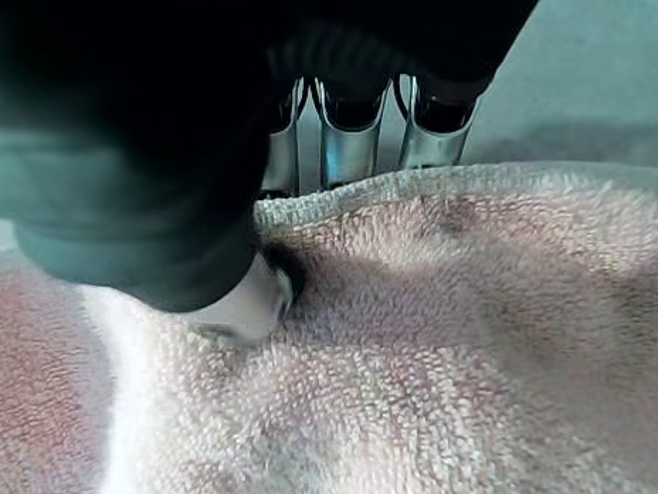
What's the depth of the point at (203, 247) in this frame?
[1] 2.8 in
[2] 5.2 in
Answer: 1
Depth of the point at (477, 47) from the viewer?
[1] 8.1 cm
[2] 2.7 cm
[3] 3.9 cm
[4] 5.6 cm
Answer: 1
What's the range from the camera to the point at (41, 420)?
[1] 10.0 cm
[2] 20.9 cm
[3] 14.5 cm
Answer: 1
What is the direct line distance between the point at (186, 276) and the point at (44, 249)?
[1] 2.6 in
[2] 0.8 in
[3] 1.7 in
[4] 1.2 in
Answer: 2
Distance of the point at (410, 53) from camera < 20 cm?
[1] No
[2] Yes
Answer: 2
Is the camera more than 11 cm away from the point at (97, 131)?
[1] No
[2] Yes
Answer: 1
